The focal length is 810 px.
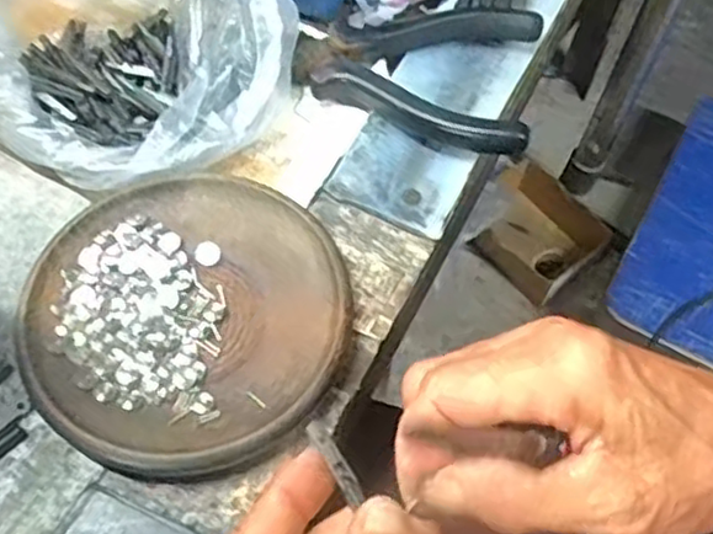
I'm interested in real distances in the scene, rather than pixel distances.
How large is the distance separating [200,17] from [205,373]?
0.147 m

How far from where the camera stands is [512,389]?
0.220m

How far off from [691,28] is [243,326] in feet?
4.102

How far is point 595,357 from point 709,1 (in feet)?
4.463

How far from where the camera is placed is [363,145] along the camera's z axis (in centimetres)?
34.0

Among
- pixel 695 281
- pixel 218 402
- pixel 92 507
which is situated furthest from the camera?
pixel 695 281

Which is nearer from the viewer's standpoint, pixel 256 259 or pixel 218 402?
pixel 218 402

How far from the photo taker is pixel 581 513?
214 millimetres

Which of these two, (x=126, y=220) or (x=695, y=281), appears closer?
(x=126, y=220)

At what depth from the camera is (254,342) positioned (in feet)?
0.969

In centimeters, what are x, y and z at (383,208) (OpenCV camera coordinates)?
(1.1, -2.4, 32.8)

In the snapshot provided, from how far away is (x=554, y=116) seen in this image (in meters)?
1.214

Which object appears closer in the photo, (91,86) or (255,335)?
(255,335)

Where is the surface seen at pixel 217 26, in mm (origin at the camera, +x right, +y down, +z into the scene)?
(-57, -99, 335)

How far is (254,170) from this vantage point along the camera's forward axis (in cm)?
34.0

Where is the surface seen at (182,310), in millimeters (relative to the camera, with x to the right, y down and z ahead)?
(-63, 16, 297)

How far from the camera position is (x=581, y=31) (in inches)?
45.53

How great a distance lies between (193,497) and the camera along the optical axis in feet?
0.885

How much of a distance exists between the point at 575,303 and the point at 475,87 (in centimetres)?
75.6

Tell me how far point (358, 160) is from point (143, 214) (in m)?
0.089

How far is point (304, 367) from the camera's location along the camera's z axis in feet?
0.929

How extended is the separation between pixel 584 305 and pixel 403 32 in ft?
2.485

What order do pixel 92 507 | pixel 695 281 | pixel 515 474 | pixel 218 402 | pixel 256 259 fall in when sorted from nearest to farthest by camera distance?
pixel 515 474 < pixel 92 507 < pixel 218 402 < pixel 256 259 < pixel 695 281
